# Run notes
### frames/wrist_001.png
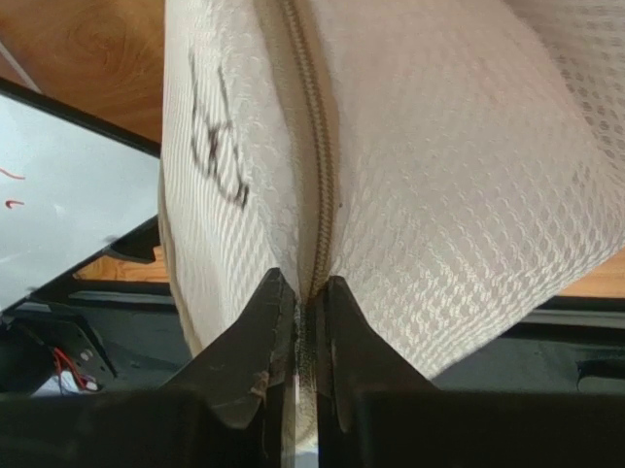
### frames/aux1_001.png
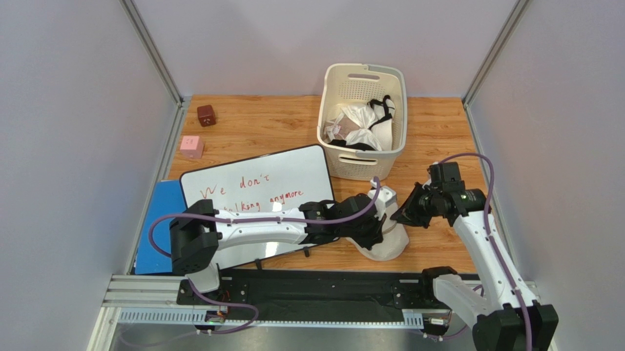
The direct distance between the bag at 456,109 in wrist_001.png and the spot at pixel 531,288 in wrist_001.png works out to 5.1 centimetres.
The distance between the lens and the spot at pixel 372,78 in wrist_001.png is 14.9 centimetres.
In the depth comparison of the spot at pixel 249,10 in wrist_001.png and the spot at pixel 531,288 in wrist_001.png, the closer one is the spot at pixel 249,10 in wrist_001.png.
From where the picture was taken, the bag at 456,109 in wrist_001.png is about 15.4 centimetres away.
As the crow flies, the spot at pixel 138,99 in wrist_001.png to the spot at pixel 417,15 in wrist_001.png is 22.3 centimetres.
